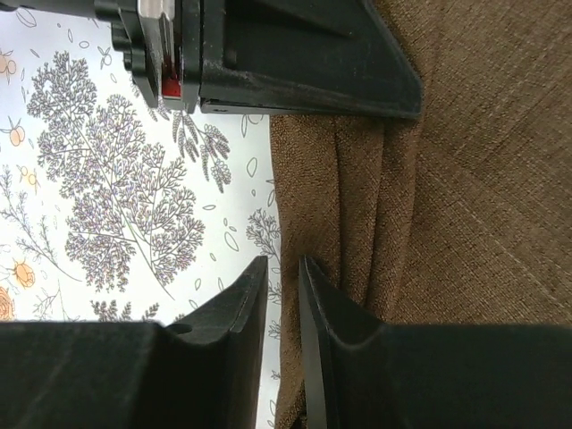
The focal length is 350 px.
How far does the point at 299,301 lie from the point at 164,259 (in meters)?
0.091

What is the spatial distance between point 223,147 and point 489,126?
0.114 m

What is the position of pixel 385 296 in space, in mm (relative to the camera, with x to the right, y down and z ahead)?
(40, 31, 142)

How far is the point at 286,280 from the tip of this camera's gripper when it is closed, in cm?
1.3

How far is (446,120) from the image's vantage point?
0.431 feet

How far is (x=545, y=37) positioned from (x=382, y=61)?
0.055m

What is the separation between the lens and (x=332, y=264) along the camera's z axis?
0.142m

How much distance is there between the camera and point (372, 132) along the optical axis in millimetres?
134

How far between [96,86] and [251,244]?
12.9cm

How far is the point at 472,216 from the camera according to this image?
13.1cm

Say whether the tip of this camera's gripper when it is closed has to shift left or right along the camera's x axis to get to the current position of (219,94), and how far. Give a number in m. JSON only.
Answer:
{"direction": "left", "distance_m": 0.017}

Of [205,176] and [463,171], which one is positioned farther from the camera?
[205,176]

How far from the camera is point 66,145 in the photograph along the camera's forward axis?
0.211m

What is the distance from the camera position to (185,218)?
0.607 feet

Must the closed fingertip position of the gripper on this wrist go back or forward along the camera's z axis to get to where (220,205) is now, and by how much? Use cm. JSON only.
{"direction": "forward", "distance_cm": 2.7}

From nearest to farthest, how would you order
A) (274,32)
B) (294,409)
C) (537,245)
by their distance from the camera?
(274,32), (537,245), (294,409)

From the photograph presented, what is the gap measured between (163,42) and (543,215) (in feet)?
0.440

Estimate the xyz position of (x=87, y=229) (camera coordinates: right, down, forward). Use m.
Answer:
(-0.122, 0.007, 0.213)

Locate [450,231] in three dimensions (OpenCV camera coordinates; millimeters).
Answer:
(63, 5, 135)

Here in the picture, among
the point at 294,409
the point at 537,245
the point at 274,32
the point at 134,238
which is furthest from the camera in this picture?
the point at 134,238

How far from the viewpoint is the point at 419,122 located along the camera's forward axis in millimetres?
132

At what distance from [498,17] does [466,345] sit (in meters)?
0.134

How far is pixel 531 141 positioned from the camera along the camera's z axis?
123 mm

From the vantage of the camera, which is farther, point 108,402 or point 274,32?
point 274,32

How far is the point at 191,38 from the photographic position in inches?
3.33

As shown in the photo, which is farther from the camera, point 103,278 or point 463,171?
point 103,278

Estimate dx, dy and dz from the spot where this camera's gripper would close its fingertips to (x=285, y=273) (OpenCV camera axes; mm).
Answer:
(1, 5, 8)
